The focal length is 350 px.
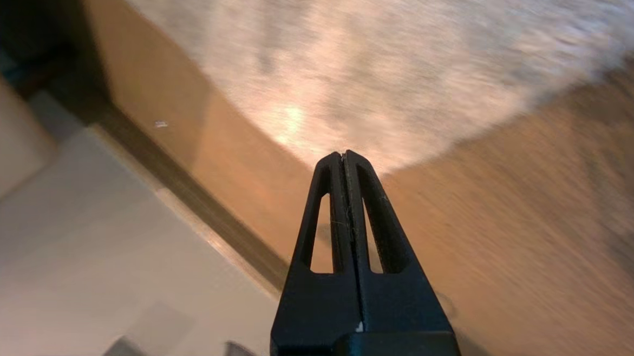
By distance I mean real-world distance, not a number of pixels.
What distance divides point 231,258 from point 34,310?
335 millimetres

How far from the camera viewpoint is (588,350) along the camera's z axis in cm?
30.9

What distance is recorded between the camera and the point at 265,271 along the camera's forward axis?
727 mm

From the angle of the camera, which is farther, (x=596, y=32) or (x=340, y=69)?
(x=340, y=69)

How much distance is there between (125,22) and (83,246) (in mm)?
421

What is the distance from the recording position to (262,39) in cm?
27.6

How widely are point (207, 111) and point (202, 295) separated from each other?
39.3cm

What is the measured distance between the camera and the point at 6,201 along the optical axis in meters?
0.607

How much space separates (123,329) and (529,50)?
2.365 ft

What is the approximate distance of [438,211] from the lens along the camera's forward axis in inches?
12.04

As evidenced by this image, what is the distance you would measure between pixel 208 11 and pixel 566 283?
0.363 meters

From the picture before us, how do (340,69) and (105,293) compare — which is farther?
(105,293)

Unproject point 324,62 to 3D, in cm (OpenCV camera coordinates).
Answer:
(0.5, -8.3, 25.1)

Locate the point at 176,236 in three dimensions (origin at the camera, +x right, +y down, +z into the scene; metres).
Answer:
(-0.281, 0.117, 0.692)

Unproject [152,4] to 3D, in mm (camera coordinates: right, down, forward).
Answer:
(-168, -177, 352)

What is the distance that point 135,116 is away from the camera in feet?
2.273

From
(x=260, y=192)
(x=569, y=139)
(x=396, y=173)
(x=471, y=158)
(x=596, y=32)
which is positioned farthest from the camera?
(x=260, y=192)

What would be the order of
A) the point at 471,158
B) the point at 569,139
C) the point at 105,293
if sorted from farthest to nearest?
the point at 105,293
the point at 471,158
the point at 569,139

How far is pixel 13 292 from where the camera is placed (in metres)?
0.577

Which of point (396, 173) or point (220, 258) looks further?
point (220, 258)

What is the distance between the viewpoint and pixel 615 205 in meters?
0.198

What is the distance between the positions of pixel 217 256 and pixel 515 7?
0.673m

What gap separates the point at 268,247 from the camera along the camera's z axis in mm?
742
